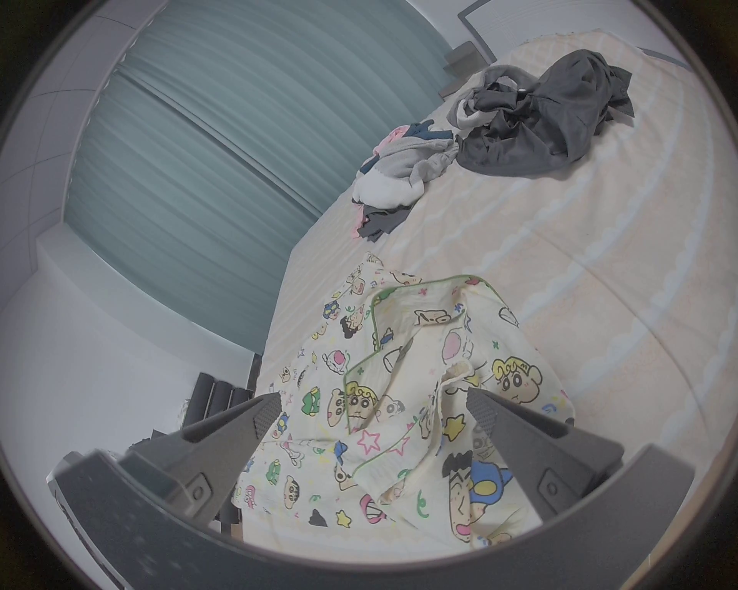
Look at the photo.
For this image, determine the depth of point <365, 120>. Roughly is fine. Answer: 108 centimeters
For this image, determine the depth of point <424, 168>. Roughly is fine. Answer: 39 centimeters
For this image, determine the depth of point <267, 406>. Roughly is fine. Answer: 8 centimeters
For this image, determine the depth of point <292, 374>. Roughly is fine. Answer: 39 centimeters
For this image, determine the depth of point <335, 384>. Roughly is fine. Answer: 27 centimeters
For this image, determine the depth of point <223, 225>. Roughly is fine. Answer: 126 centimeters
